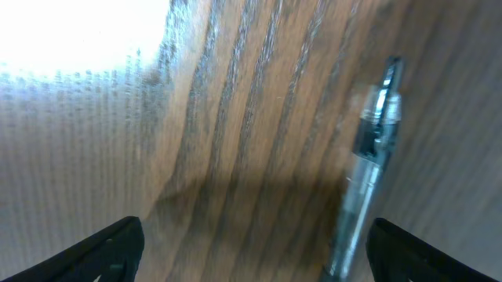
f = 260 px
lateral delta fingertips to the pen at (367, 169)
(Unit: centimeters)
right 4.4 centimeters
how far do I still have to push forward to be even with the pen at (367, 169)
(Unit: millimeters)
about 12 millimeters
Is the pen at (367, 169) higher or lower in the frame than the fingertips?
higher
